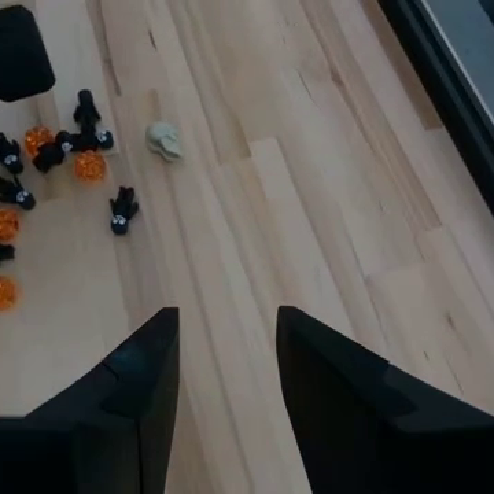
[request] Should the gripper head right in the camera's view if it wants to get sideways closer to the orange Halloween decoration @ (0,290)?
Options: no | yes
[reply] no
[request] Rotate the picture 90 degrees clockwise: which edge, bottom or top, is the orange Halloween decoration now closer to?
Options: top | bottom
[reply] top
